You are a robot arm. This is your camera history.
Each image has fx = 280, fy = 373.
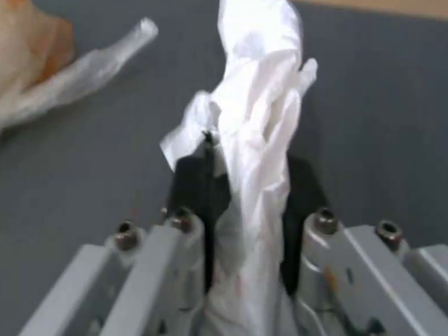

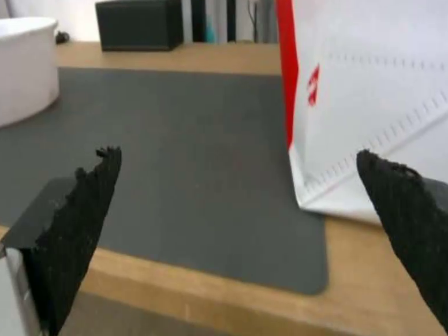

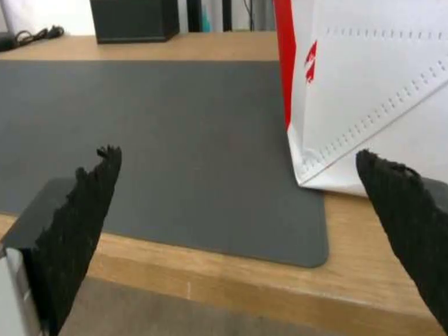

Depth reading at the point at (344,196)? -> 0.249m.
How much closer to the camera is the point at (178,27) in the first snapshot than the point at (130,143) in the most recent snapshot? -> 0.151m.
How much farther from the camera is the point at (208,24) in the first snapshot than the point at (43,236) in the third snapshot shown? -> 0.106m.
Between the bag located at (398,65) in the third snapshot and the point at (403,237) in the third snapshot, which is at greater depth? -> The bag located at (398,65) in the third snapshot.
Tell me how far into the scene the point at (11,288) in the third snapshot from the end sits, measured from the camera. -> 0.103m.
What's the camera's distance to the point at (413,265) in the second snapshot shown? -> 0.095m.
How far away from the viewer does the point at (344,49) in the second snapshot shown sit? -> 0.199m.
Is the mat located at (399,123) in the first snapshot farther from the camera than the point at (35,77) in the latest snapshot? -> No.
